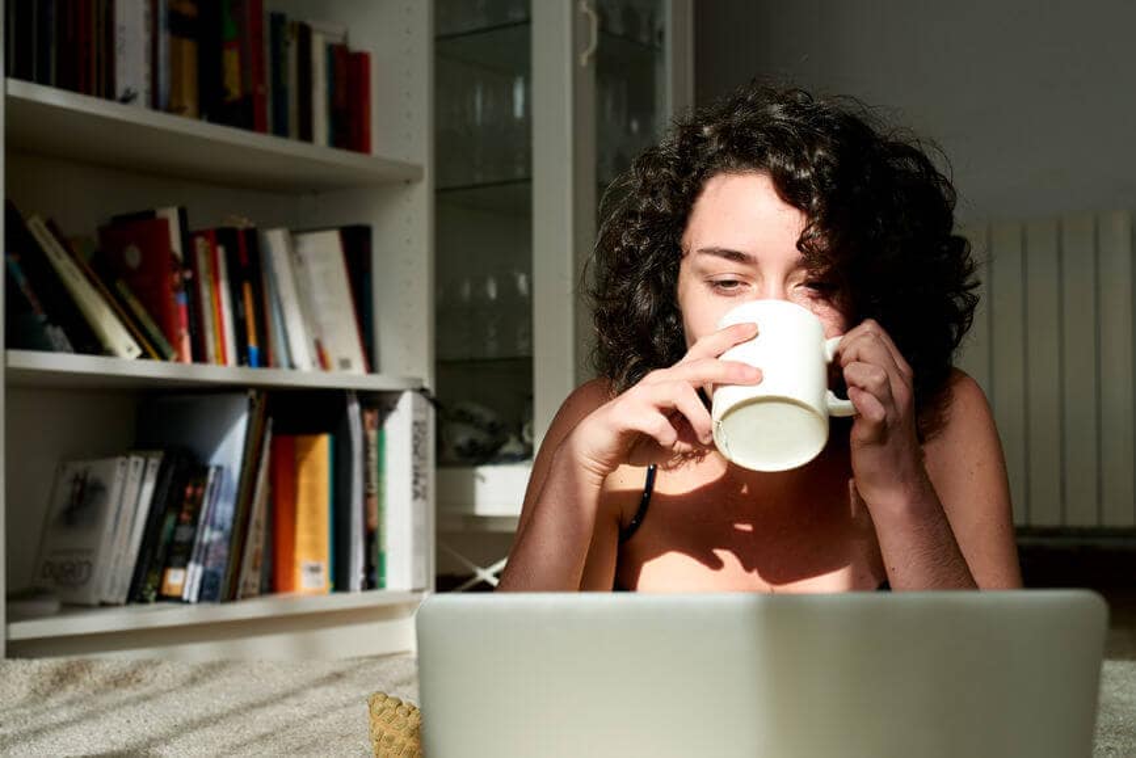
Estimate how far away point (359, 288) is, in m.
2.469
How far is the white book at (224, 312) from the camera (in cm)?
221.9
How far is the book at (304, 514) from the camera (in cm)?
235.2
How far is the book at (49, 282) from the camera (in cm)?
197.5
